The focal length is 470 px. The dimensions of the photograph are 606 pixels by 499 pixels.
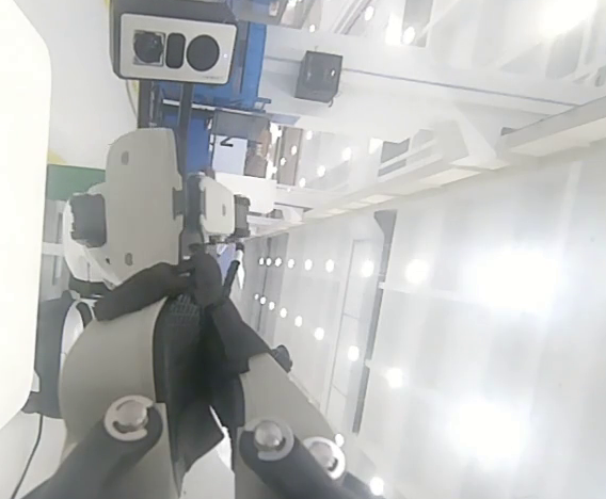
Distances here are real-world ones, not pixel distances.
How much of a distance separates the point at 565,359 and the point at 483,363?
0.77m

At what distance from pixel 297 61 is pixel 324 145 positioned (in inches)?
61.92

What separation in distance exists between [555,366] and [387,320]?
2145mm

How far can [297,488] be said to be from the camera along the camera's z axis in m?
0.08

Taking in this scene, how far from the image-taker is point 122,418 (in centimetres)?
8.6

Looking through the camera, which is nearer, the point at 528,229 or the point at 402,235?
the point at 528,229

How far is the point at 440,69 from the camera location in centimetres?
558.6

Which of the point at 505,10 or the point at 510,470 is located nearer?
the point at 510,470

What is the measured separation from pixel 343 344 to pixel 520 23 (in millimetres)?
4112

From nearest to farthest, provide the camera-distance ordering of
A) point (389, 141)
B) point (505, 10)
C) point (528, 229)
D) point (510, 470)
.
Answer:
point (510, 470)
point (528, 229)
point (505, 10)
point (389, 141)

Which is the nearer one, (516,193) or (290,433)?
(290,433)

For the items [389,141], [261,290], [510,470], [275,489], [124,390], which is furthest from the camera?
[261,290]

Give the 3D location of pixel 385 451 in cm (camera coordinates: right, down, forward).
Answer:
(98.5, 257.6, 594.9)

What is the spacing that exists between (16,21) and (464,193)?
585.4cm

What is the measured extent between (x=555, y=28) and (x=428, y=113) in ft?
4.07

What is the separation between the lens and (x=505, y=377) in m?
4.99

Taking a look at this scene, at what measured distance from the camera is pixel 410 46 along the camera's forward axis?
5676 mm

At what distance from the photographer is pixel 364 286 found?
6899 millimetres

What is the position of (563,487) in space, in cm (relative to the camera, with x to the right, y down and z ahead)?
(217.5, 209.6, 434.0)

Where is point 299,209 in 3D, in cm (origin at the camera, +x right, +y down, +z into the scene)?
(-13.8, -52.2, 737.8)

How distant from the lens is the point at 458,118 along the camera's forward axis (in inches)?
222.43

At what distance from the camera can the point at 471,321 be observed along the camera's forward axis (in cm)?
547.1

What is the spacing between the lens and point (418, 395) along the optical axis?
226.71 inches
